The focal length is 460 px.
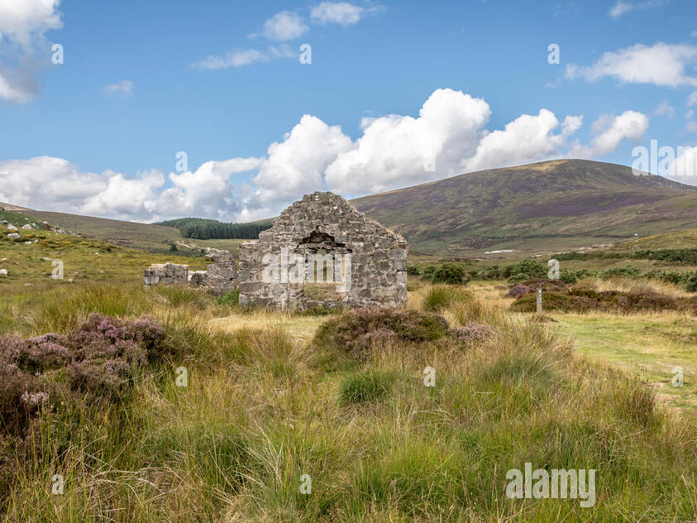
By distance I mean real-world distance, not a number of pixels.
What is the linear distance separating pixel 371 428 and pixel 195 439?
4.88 ft

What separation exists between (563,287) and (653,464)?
1615cm

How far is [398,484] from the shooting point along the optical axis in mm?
3078

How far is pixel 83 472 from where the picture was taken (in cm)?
285

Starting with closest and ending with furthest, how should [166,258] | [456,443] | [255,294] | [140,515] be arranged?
1. [140,515]
2. [456,443]
3. [255,294]
4. [166,258]

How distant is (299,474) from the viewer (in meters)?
3.07

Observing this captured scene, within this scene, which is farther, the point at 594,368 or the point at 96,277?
the point at 96,277

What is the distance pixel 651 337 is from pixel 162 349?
981 centimetres

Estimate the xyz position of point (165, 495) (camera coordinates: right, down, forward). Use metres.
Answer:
(-1.23, 1.57, 2.84)

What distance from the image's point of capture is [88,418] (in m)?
3.66

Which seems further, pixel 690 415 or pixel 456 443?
pixel 690 415

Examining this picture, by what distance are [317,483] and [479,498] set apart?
108cm

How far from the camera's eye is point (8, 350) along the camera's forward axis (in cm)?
439

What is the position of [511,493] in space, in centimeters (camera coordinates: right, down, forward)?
(107, 155, 302)

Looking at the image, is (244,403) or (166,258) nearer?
(244,403)

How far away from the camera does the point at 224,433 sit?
3.66 metres

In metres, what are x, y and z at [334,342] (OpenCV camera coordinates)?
(-0.27, 1.43, 7.93)

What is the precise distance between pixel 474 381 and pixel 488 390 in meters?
0.23

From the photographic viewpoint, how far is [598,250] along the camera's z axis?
7693 centimetres

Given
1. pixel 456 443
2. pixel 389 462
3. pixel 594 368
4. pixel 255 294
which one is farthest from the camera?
pixel 255 294

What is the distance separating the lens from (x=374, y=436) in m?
3.75

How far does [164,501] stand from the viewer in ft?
9.27

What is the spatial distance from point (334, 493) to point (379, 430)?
0.82m
